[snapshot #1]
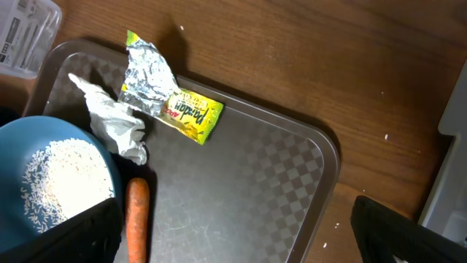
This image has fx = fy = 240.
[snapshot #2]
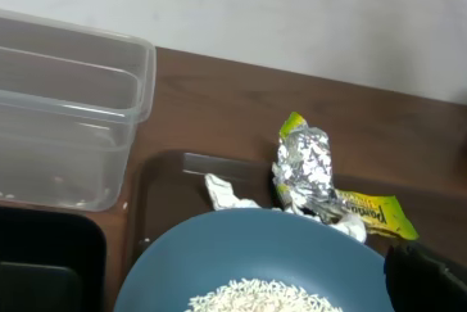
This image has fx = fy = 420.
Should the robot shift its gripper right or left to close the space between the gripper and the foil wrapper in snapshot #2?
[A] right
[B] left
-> A
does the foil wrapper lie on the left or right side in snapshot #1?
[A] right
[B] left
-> B
